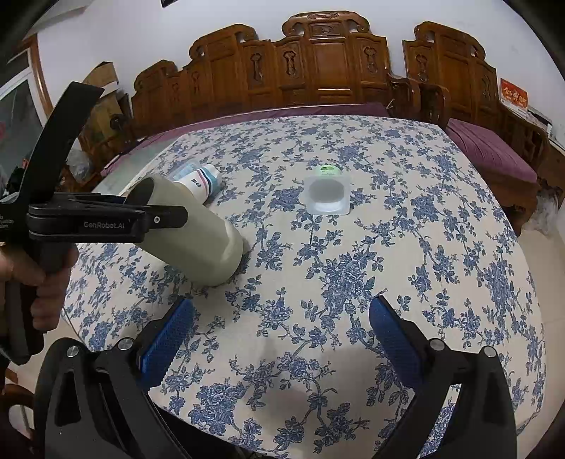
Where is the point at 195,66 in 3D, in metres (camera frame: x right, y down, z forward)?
(-0.630, -1.258, 1.131)

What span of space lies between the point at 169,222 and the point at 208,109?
61.57 inches

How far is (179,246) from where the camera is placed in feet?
0.636

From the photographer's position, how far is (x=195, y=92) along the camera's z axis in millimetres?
1269

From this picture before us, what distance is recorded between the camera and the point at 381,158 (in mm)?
400

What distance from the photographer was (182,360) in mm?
200

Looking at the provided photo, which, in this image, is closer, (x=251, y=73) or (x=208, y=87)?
(x=251, y=73)

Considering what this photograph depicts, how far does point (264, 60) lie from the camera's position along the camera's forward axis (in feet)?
3.386

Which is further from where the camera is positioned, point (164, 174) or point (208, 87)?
point (208, 87)

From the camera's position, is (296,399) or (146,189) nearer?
(296,399)

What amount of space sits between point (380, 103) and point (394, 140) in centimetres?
80.9

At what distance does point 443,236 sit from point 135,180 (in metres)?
0.802

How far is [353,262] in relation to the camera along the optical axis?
0.828 ft

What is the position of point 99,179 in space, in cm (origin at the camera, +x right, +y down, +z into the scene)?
(-156.8, -50.7, 132.8)

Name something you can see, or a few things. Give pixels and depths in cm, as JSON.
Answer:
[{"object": "cup", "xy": [198, 237], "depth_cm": 20.6}, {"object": "flowered tablecloth", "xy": [353, 282], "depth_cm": 23.4}]

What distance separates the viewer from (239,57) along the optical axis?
1.048 metres

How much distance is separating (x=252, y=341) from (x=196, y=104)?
169.2 centimetres

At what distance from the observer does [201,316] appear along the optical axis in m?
0.237
